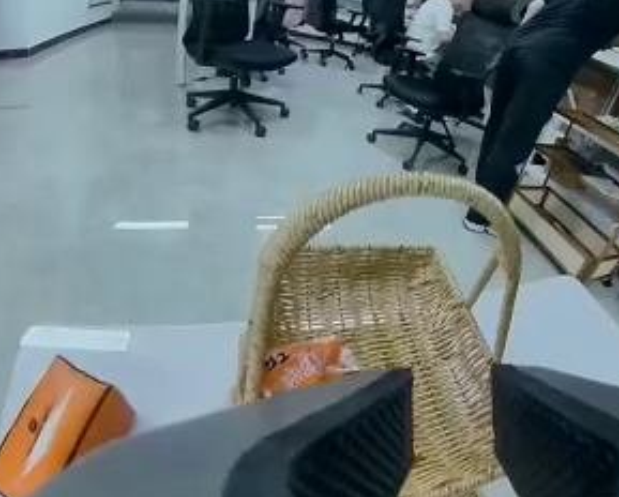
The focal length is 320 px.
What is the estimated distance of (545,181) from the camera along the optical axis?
149.3 centimetres

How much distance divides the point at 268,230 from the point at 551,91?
1.279 metres

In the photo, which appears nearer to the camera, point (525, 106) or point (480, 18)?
point (525, 106)

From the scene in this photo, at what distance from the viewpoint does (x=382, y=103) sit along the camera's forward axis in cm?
263.1

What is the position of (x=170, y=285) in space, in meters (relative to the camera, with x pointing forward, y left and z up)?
(1.090, 0.441, -0.119)

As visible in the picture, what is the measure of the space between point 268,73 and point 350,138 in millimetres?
1426

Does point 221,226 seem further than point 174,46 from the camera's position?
No

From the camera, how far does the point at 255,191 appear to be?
148.8 centimetres

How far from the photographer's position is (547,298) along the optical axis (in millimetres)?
516

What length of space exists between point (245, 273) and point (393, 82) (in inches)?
53.02

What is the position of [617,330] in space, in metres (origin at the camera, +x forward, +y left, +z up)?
(0.446, -0.590, -0.198)

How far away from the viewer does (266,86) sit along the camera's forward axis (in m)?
2.619

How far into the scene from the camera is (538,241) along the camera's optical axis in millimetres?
1315

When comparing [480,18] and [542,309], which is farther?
[480,18]

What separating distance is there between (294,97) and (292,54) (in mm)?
682

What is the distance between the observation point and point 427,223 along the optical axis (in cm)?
142.4

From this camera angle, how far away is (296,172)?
164.4 cm
